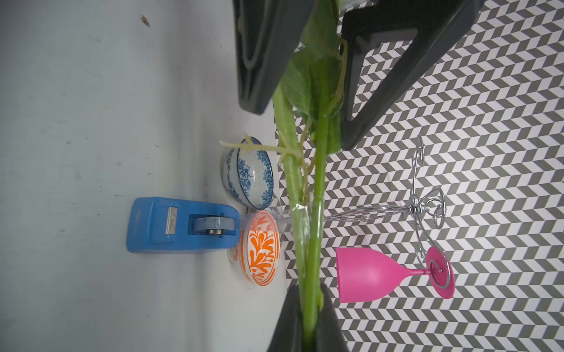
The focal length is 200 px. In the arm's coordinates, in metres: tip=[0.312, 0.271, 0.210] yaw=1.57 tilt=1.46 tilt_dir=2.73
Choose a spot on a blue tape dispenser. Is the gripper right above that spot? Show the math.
Blue tape dispenser: at (170, 225)
Going straight down, the gripper lands at: (34, 310)
Error right in the image: about 0.043 m
Error up in the image: about 0.077 m
Image right, in the arm's axes = (cos(yaw), sin(yaw)) = (cos(1.57), sin(1.57)) = (0.001, 1.000)
Image up, in the arm's axes = (-sin(yaw), cos(yaw)) = (-1.000, 0.001)
Move = error right * image right + error up * image up = 0.043 * (0.001, 1.000) + 0.077 * (-1.000, 0.001) = (-0.077, 0.043) m
New position = tip + move = (0.312, 0.271) + (-0.077, 0.043) = (0.235, 0.314) m
Length of the move = sqrt((-0.077)^2 + 0.043^2) = 0.088 m
Lined up (within 0.02 m)? 0.088 >= 0.02, so no
